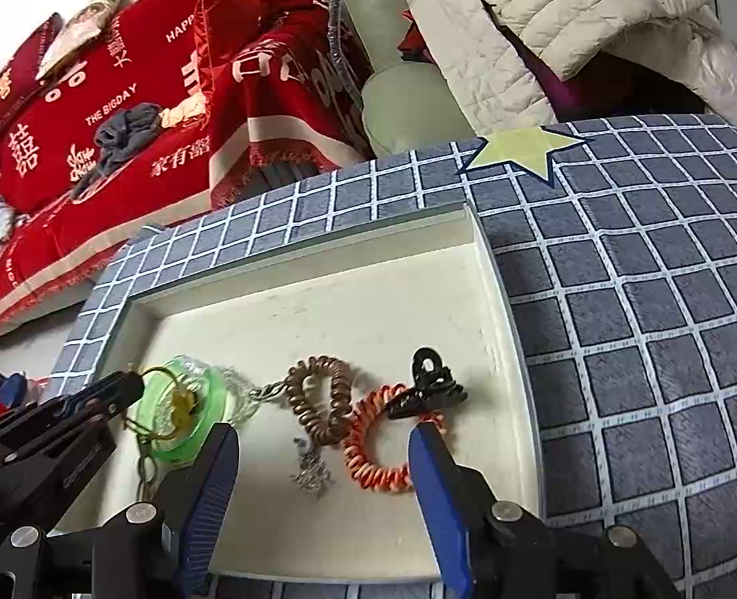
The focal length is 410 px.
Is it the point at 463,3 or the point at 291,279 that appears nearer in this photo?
the point at 291,279

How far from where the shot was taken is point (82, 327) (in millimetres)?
376

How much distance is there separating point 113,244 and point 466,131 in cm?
104.8

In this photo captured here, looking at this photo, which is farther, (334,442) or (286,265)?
(286,265)

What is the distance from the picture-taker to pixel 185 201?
961 millimetres

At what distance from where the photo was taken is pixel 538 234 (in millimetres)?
263

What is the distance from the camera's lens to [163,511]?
70mm

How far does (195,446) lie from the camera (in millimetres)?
218

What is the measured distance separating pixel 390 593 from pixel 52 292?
5.193 feet

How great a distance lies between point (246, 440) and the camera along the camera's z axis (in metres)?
0.22

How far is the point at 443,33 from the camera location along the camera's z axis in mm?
567

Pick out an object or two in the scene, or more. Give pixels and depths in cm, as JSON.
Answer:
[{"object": "tray", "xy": [320, 570], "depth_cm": 16.4}, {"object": "yellow star", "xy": [525, 150], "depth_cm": 33.0}, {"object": "grey checked cloth", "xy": [668, 375], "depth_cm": 17.2}]

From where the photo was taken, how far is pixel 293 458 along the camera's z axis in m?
0.21

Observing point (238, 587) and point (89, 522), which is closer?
point (238, 587)

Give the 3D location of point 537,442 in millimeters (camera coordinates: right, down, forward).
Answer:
(68, 55, 148)

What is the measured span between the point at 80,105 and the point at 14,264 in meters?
0.72

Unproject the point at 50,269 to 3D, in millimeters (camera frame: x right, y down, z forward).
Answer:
(-1109, -128, 1138)

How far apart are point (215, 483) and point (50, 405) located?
178mm
